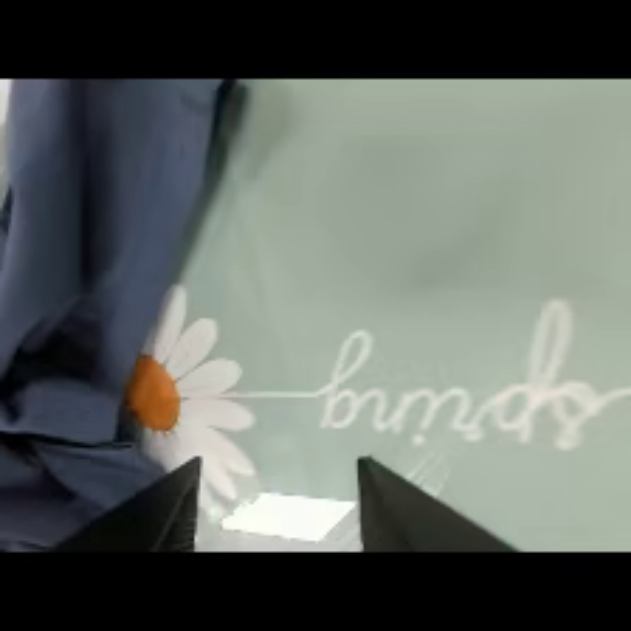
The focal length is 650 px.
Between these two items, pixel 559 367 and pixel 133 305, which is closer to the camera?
pixel 559 367

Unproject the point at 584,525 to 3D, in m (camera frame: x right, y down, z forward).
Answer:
(0.097, 0.055, 0.203)

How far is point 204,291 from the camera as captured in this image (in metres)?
0.27

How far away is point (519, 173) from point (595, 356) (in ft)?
0.18

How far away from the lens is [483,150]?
18.4cm

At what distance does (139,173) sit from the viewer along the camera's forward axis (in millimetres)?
258

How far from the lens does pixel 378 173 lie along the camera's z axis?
20.5cm

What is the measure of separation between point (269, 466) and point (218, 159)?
0.419ft

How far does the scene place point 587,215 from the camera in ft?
0.57

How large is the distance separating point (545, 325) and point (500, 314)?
1.3 cm

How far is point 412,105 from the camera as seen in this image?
0.629ft

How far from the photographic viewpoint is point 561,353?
190 mm

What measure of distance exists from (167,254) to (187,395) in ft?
0.22

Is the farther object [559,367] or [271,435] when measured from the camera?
[271,435]

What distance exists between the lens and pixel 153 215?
262 millimetres

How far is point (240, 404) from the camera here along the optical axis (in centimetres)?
27.5

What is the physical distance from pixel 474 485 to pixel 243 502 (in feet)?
0.37

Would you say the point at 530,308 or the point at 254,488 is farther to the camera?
the point at 254,488

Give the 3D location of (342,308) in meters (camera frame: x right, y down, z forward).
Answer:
(0.024, -0.015, 0.230)

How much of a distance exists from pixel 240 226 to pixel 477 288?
0.09 metres

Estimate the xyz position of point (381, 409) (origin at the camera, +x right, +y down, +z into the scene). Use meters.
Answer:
(0.039, 0.022, 0.234)
